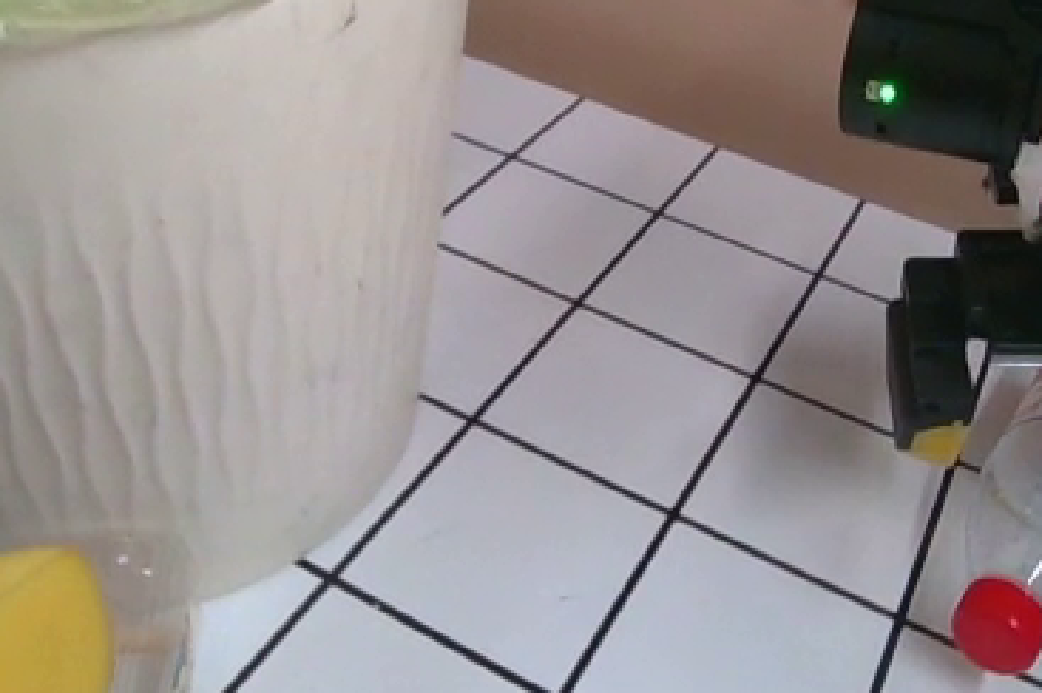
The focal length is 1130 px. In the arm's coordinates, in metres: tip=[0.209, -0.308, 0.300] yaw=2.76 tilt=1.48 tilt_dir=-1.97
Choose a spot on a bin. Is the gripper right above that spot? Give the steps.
Bin: pixel (109, 251)
Going straight down, the gripper lands: below the image
Offset right in the image ≈ -0.131 m
Offset up in the image ≈ 0.185 m
Image right, in the arm's axes = (cos(yaw), sin(yaw)) = (cos(2.76), sin(2.76)) = (-0.928, 0.372)
Image up, in the arm's axes = (-sin(yaw), cos(yaw)) = (-0.372, -0.928)
Move = offset right * image right + offset up * image up = -0.131 * (-0.928, 0.372) + 0.185 * (-0.372, -0.928) = (0.053, -0.220) m
New position = tip + move = (0.209, -0.308) + (0.053, -0.220) = (0.262, -0.528) m
Distance to move = sqrt(0.053^2 + (-0.220)^2) = 0.226 m
Lined up (within 0.02 m)? 0.226 >= 0.02, so no
